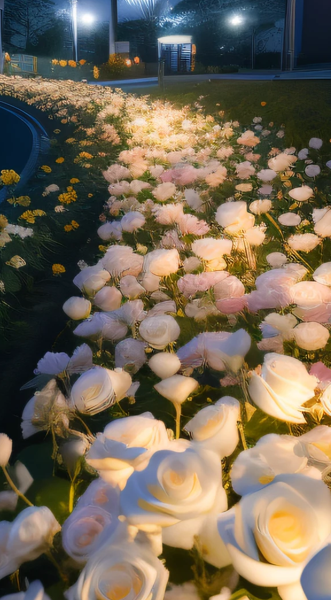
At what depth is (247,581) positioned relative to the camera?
63 centimetres

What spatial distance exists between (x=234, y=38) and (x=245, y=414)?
18.9m

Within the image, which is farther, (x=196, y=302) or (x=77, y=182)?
(x=77, y=182)

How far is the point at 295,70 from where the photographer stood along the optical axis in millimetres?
7272

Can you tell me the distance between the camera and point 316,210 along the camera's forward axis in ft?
4.56

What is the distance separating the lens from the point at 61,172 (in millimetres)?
2786

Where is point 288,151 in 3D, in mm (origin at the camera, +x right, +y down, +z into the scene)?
(573, -693, 2254)

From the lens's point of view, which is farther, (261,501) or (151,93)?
(151,93)

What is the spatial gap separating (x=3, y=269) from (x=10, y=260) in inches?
1.9

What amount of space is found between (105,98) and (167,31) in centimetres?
754

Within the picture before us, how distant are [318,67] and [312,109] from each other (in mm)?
4132

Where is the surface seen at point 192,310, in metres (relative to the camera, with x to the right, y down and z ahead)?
(0.07, 0.03, 1.23)

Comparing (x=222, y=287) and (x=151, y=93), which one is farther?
(x=151, y=93)

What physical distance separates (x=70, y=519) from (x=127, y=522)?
9 centimetres

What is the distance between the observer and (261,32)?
1445cm

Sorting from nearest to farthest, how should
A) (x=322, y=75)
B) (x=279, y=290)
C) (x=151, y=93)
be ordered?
1. (x=279, y=290)
2. (x=322, y=75)
3. (x=151, y=93)

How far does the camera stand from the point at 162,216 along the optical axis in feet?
5.03

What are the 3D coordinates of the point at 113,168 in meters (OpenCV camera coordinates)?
(-0.24, -0.60, 2.16)

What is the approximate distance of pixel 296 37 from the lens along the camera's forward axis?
750 centimetres

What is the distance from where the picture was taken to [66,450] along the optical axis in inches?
30.8

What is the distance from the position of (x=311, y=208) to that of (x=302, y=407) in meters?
2.04

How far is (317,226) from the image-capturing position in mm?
1287

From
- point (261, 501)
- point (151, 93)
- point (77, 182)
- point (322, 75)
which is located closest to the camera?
point (261, 501)
